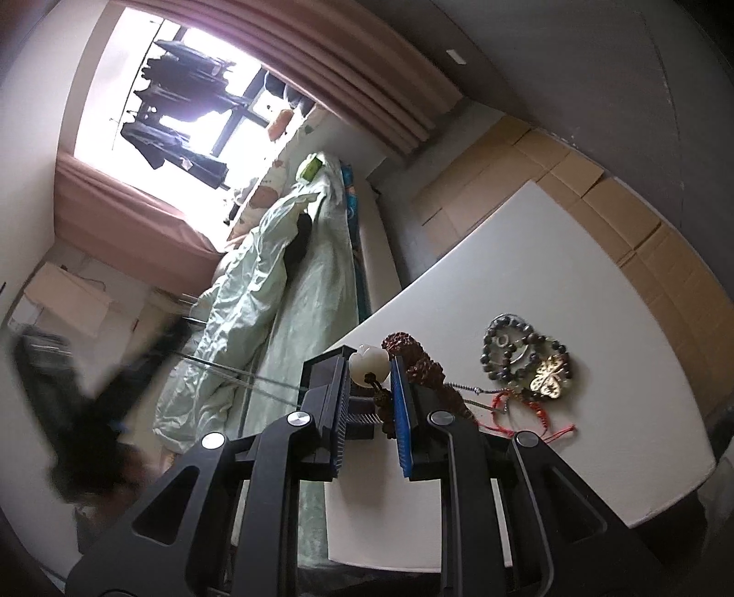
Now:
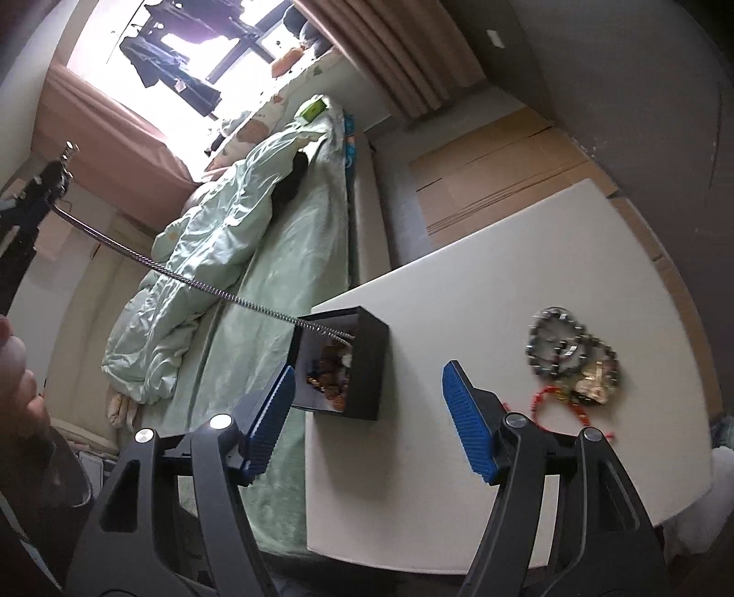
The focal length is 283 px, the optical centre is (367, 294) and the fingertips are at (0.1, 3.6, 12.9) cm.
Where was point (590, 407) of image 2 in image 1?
[546, 402]
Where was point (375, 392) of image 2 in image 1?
[370, 415]
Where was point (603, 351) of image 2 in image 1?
[552, 346]
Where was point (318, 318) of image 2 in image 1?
[318, 361]
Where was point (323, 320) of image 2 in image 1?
[321, 362]
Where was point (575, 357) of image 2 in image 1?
[525, 357]
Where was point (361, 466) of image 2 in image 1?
[364, 480]
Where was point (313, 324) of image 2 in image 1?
[316, 367]
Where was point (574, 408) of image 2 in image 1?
[530, 406]
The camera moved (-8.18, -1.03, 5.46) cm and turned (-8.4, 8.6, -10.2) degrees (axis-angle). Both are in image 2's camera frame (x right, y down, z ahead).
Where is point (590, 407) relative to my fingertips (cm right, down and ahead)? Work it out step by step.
In image 1: (546, 402)
Lens distortion: too large to triangulate
Estimated depth: about 16.6 cm
Right of the camera: about 18.6 cm
Down from the camera: about 9.4 cm
From the fingertips = (right, down, depth) - fingertips = (18.6, 9.4, 16.6) - (0.1, 3.6, 12.9) = (18.5, 5.8, 3.7) cm
Between the fingers? no
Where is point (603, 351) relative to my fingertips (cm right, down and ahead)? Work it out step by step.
In image 1: (552, 346)
Lens distortion: too large to triangulate
Estimated depth: about 17.6 cm
Right of the camera: about 20.4 cm
Down from the camera: about 4.9 cm
From the fingertips = (right, down, depth) - fingertips = (20.4, 4.9, 17.6) - (0.1, 3.6, 12.9) = (20.3, 1.3, 4.7) cm
Between the fingers? no
